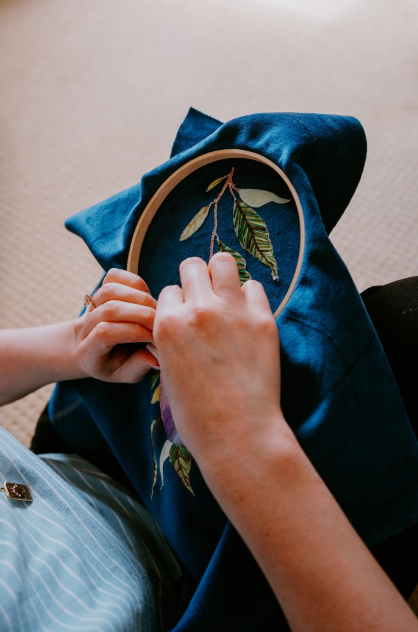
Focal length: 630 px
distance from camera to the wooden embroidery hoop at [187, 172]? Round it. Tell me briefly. 52 centimetres or so.
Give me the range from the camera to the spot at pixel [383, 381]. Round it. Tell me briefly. About 43 centimetres from the camera.
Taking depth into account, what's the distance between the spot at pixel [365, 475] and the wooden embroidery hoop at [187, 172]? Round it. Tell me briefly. Close to 27 centimetres.
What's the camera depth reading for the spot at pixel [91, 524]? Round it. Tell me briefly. 50 centimetres or so.
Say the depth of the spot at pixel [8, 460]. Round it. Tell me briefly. Depth: 50 centimetres.
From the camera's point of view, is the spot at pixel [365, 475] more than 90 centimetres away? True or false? False
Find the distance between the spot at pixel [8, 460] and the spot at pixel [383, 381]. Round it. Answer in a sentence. I get 29 centimetres.
